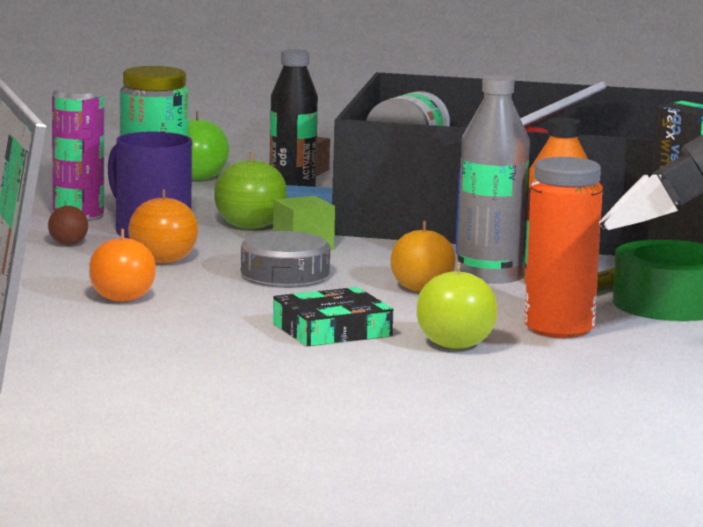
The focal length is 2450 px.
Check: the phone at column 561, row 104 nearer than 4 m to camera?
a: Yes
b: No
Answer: a
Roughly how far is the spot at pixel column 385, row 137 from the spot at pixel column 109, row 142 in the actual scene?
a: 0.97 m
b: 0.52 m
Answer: b
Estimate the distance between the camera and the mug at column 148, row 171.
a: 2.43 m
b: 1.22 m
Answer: a
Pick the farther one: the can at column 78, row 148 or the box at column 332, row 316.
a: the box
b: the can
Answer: b
